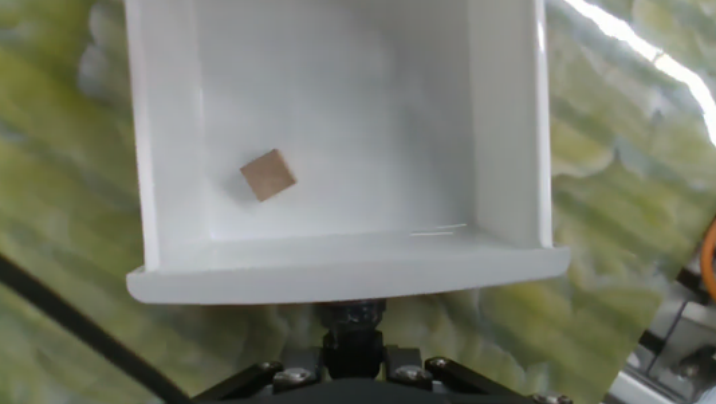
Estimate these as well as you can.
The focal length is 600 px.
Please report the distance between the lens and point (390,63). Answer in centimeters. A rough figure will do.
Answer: 31 cm.
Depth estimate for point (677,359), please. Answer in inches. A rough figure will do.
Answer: 13 in.
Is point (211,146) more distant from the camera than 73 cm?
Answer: No.
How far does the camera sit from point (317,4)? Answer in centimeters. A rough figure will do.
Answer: 31 cm.
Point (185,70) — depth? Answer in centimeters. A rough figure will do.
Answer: 29 cm.
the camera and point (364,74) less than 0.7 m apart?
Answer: Yes.
